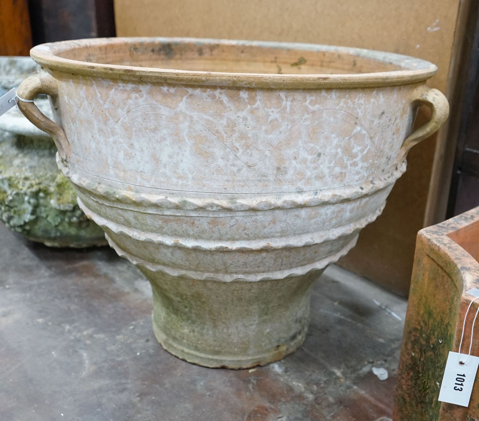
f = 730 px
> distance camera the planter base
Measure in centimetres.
approximately 119.4 cm
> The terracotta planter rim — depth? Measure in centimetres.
approximately 90.6 cm
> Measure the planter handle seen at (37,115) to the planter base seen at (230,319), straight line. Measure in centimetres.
approximately 44.0 cm
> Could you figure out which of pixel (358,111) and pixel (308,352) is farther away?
pixel (308,352)
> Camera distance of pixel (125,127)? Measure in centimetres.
approximately 96.7 cm
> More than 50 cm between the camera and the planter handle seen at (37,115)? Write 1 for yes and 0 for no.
1
